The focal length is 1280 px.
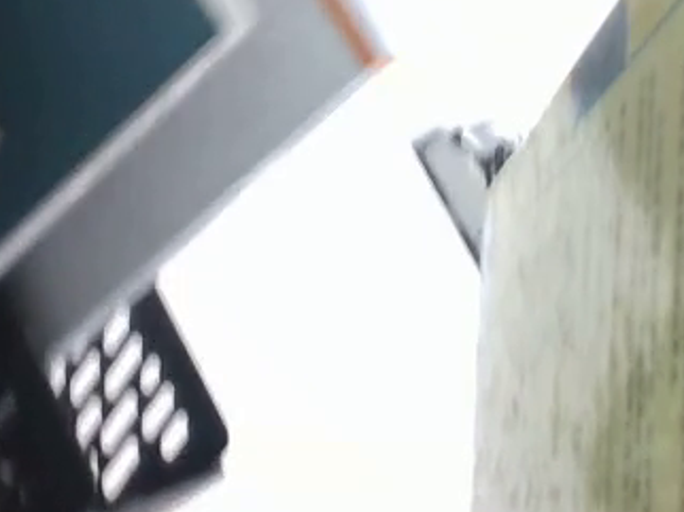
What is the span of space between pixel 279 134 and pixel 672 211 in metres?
0.26

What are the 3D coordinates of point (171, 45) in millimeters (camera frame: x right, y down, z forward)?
(-43, -53, 332)

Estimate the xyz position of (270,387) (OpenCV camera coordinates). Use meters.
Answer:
(-0.045, 0.083, 0.802)

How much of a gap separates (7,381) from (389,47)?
0.22 m

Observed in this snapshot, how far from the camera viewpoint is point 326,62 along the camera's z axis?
38.9cm

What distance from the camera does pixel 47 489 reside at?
50.4cm

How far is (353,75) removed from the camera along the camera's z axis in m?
0.38

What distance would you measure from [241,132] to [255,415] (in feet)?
1.27

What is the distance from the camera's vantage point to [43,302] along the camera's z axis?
48.2 cm

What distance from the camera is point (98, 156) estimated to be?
1.134 ft

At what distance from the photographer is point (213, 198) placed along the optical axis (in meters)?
0.42

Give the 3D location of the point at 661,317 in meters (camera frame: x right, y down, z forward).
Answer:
(0.037, 0.007, 0.147)

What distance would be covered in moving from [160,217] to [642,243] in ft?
0.98

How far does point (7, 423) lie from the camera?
50.6 centimetres

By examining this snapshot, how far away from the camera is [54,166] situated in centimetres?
35.3

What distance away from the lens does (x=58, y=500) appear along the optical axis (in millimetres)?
504
